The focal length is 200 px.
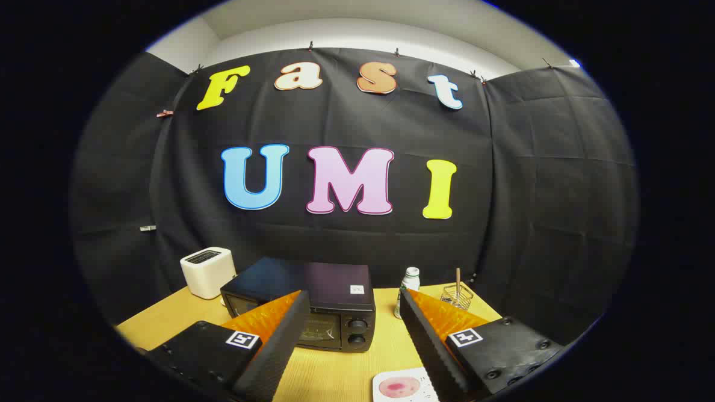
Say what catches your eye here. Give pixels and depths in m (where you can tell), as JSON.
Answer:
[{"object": "table", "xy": [328, 383]}, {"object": "white toaster", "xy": [207, 272], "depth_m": 0.461}]

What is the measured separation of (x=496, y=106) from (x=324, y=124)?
3.576ft

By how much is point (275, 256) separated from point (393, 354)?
0.657 m

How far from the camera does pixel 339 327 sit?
1.016 feet

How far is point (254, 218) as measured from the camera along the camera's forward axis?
77.0 cm

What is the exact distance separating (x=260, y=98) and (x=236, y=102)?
0.141 metres

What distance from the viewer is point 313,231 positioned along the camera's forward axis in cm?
80.5

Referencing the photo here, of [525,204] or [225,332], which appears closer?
[225,332]

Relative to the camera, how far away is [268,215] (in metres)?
0.779

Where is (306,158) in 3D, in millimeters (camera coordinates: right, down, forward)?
(-217, -207, 798)

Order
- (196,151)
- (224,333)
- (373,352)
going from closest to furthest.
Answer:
(224,333), (373,352), (196,151)

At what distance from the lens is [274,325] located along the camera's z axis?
3.20 inches

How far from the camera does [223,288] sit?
0.311 meters

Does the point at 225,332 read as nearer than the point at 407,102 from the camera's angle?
Yes

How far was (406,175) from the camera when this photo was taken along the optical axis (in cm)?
85.7

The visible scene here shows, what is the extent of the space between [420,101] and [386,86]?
196 mm

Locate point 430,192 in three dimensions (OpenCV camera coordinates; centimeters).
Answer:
(33.6, -4.6, 87.2)

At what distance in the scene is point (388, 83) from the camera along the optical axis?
842 mm
